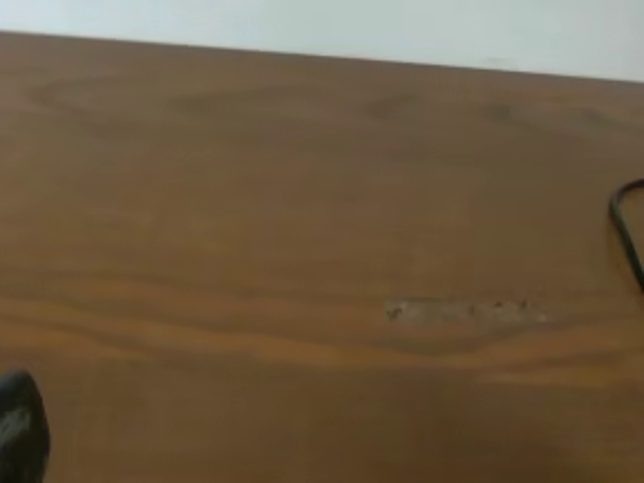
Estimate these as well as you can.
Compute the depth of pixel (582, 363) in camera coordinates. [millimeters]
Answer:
336 millimeters
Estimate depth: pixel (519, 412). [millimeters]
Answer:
313 millimeters
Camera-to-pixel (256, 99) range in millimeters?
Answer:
543 millimeters
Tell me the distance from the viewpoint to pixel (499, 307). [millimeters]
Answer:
366 millimeters
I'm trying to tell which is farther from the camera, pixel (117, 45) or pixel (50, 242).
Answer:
pixel (117, 45)
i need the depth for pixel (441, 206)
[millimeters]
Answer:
438 millimeters
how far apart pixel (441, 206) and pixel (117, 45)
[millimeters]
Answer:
330 millimeters
